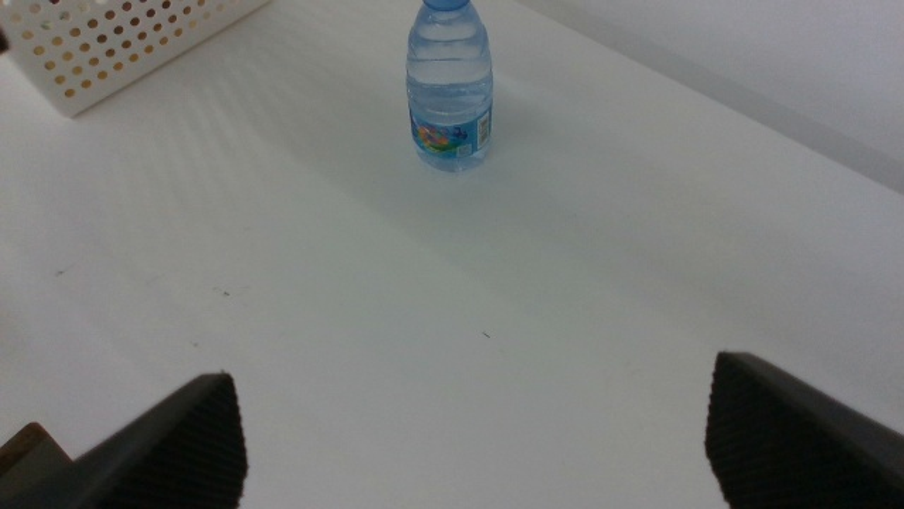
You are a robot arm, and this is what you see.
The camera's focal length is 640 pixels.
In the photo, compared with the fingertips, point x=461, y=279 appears higher.
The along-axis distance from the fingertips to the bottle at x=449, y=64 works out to 0.37 m.
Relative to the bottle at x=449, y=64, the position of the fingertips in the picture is lower.
